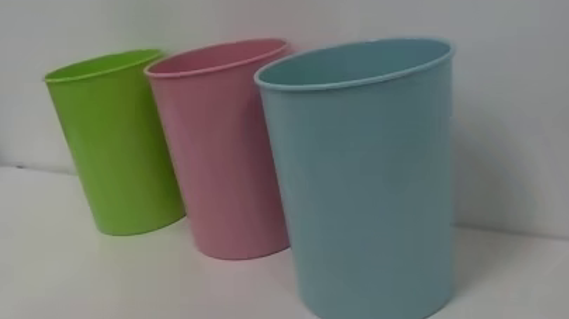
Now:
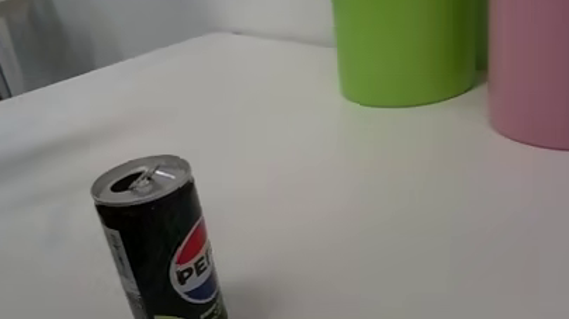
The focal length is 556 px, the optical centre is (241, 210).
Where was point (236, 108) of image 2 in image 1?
[8, 248]
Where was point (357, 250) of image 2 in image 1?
out of view
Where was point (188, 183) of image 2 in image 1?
out of view
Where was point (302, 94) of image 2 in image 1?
[65, 228]
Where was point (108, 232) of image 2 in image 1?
out of view
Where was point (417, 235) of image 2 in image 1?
out of view
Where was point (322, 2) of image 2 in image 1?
hidden
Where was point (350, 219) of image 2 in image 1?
out of view
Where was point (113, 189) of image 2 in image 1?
out of view
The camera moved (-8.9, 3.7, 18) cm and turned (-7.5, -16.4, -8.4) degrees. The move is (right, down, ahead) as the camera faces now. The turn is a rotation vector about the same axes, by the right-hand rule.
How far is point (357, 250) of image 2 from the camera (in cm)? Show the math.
Match in image 1: out of view, so can't triangulate
Depth ≈ 37.1 cm
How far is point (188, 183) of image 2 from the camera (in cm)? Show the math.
Match in image 1: out of view, so can't triangulate
Depth ≈ 27.4 cm
